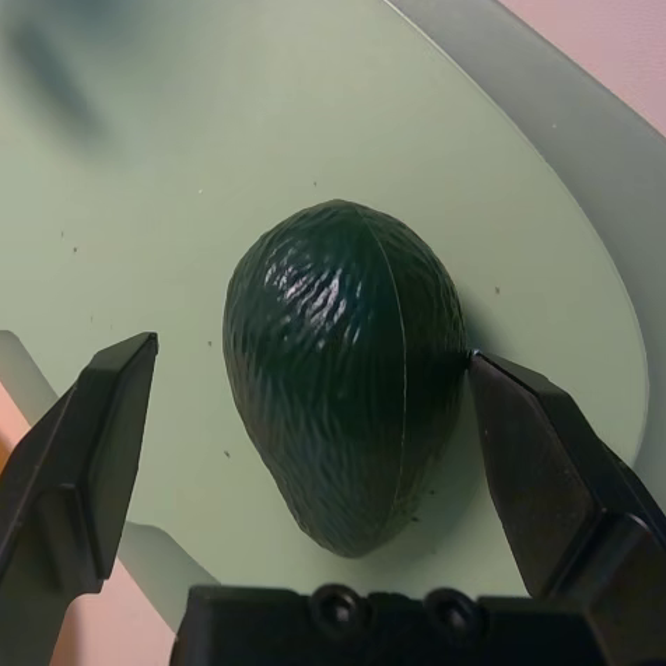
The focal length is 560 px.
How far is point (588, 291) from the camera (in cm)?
14.9
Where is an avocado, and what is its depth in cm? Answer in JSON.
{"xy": [347, 379], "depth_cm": 11.6}
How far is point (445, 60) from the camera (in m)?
0.165
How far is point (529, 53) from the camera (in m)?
0.155
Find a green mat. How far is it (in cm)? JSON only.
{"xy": [154, 274], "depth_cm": 21.8}
